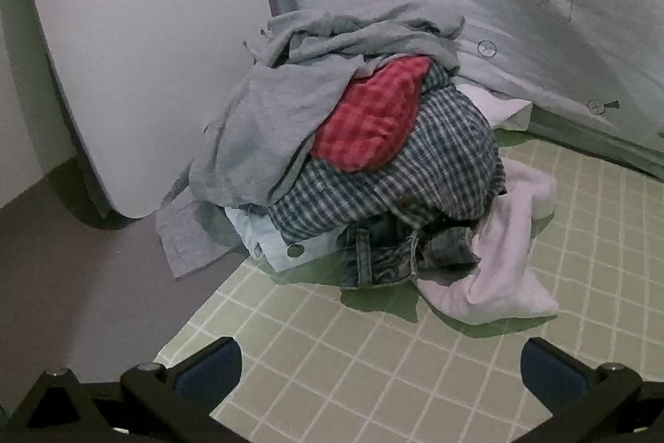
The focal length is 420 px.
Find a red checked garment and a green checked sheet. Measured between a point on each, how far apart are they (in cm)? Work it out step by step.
Red checked garment: pixel (376, 118), depth ≈ 39.0 cm
Green checked sheet: pixel (638, 282), depth ≈ 43.2 cm
Offset in the image plane ≈ 35.5 cm
Depth offset = 43.2 - 39.0 = 4.2 cm
Straight-line distance = √(offset in the image plane² + depth offset²) = √(35.5² + 4.2²) = 35.7 cm
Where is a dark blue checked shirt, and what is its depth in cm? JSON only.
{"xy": [427, 174], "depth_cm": 41.5}
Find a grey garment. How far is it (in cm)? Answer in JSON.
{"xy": [268, 100], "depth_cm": 42.6}
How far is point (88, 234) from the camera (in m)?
0.50
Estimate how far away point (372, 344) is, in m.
0.39
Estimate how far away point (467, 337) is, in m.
0.39
